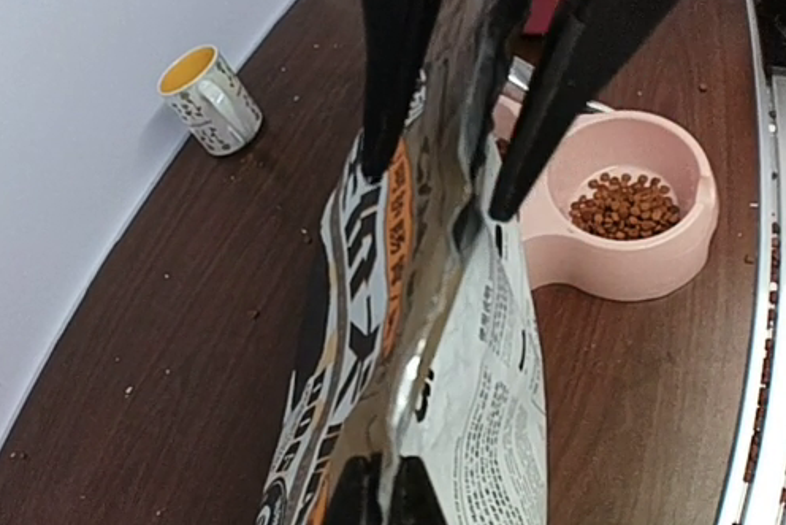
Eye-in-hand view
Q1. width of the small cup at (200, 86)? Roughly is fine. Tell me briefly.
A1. 3 in wide.

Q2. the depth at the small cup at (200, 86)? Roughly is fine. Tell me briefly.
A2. 23 in, roughly.

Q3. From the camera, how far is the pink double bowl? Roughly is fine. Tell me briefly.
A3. It's 17 in away.

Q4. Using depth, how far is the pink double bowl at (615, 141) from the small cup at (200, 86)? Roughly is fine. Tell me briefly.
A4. I'd say 17 in.

